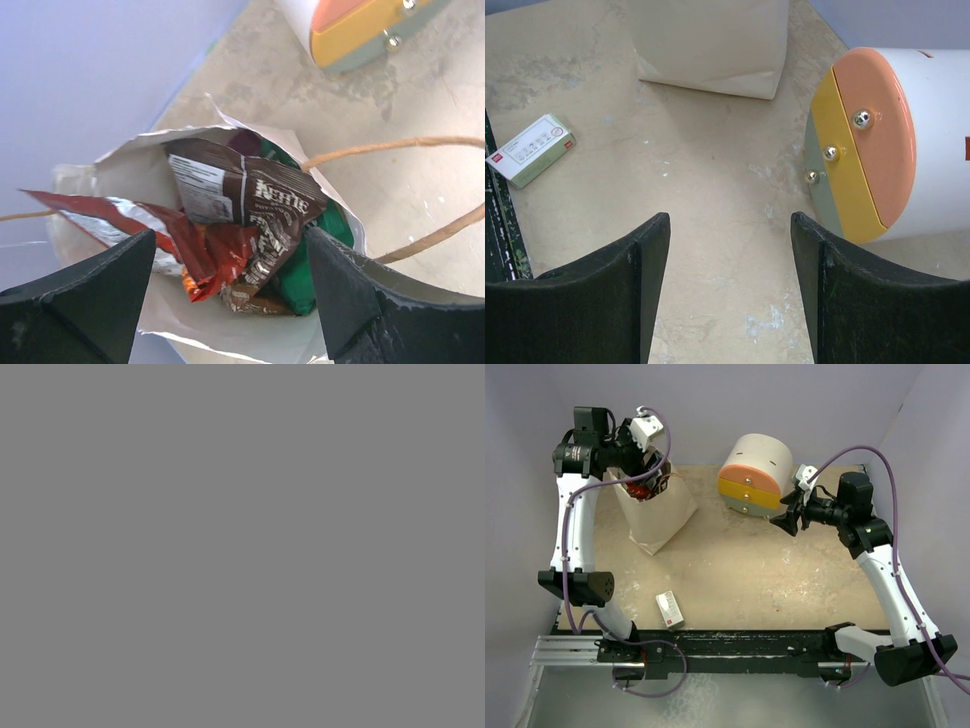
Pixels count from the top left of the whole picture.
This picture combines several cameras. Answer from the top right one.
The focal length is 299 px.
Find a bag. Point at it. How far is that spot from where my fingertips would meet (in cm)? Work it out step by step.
Where the fingertips would meet: pixel (730, 217), depth ≈ 15.0 cm
Bag: pixel (712, 38), depth ≈ 44.1 cm
Forward = object depth − fingertip depth = 44.1 − 15.0 = 29.1 cm
Right of the fingertips ≈ -2.8 cm
Down from the fingertips ≈ -23.6 cm
Distance = √(forward² + right² + down²) = √(29.1² + (-2.8)² + (-23.6)²) = 37.6 cm
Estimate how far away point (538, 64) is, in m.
0.562
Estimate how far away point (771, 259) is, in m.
0.458
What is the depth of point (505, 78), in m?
0.544
